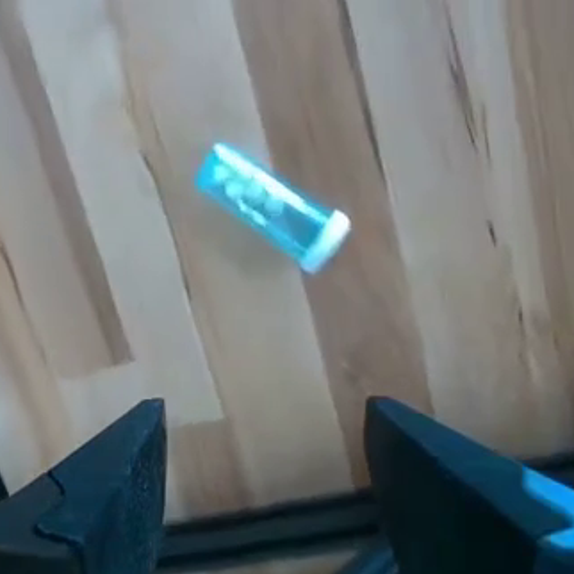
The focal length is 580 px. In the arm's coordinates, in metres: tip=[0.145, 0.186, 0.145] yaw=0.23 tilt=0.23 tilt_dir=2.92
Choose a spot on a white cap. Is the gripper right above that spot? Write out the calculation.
White cap: at (337, 225)
Spot straight below the gripper: (317, 271)
Gap right in the image ≈ 0.008 m
Gap up in the image ≈ 0.023 m
Image right, in the arm's axes = (cos(yaw), sin(yaw)) = (cos(0.23), sin(0.23)) = (0.974, 0.228)
Image up, in the arm's axes = (-sin(yaw), cos(yaw)) = (-0.228, 0.974)
Move = gap right · image right + gap up · image up = 0.008 · (0.974, 0.228) + 0.023 · (-0.228, 0.974) = (0.003, 0.024) m
New position = tip + move = (0.145, 0.186) + (0.003, 0.024) = (0.148, 0.210) m
Distance to move = √(0.003² + 0.024²) = 0.024 m
Lined up (within 0.02 m)? 0.024 ≥ 0.02, so no
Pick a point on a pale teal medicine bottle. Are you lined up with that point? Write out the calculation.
Pale teal medicine bottle: at (302, 225)
Spot straight below the gripper: (317, 271)
Gap right in the image ≈ -0.006 m
Gap up in the image ≈ 0.022 m
Image right, in the arm's axes = (cos(yaw), sin(yaw)) = (cos(0.23), sin(0.23)) = (0.974, 0.228)
Image up, in the arm's axes = (-sin(yaw), cos(yaw)) = (-0.228, 0.974)
Move = gap right · image right + gap up · image up = -0.006 · (0.974, 0.228) + 0.022 · (-0.228, 0.974) = (-0.011, 0.020) m
New position = tip + move = (0.145, 0.186) + (-0.011, 0.020) = (0.134, 0.206) m
Distance to move = √((-0.011)² + 0.020²) = 0.023 m
Lined up (within 0.02 m)? 0.023 ≥ 0.02, so no
